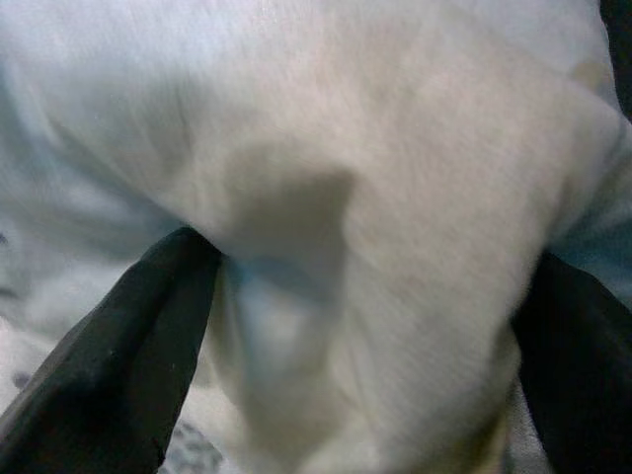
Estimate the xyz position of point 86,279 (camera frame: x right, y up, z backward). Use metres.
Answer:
(-0.062, -0.012, -0.108)

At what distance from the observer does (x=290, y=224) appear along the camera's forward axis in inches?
2.77

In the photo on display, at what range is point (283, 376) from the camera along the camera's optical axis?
0.095 meters

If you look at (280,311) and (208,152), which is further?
(280,311)

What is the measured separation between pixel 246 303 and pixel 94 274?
4.3cm

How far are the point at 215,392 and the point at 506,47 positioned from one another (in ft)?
0.340

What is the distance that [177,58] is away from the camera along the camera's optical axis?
0.063 m

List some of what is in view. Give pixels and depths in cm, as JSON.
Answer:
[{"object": "white pillow fabric", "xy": [375, 197], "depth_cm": 5.9}]

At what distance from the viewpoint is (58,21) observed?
6.8 cm

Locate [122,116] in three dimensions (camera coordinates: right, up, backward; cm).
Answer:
(-3.3, 2.0, -6.8)

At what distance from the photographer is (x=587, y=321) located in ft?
0.211

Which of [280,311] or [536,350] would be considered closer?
[536,350]

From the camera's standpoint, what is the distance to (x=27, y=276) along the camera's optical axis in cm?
11.7

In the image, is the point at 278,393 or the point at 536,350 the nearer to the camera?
the point at 536,350

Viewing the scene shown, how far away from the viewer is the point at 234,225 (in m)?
0.075

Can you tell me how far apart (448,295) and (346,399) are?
0.120 feet

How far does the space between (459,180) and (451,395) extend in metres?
0.034

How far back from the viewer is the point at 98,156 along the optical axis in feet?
0.250
